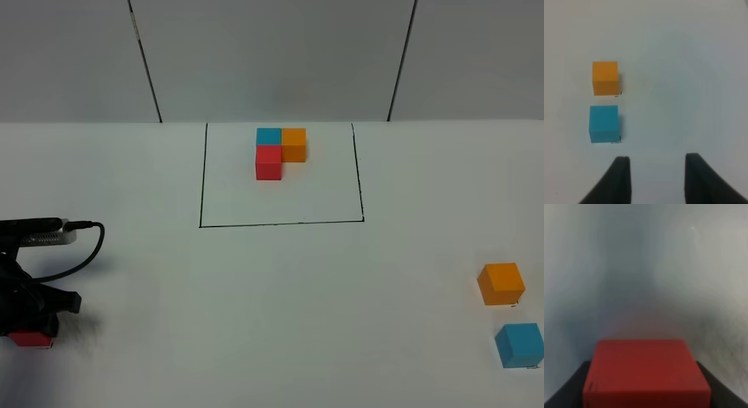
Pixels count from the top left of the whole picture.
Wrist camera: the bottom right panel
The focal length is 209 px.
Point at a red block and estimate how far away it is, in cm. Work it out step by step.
Position in the image: (645, 373)
Edges: (588, 373), (701, 373)
Size in pixels = 701 - 588 = 113 px
Physical size ≈ 4.6 cm
Depth = focal length × physical size / size in pixels = 209 × 4.6 / 113 = 8.5 cm
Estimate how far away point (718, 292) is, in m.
0.10
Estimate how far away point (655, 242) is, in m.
0.10
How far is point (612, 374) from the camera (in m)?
0.08
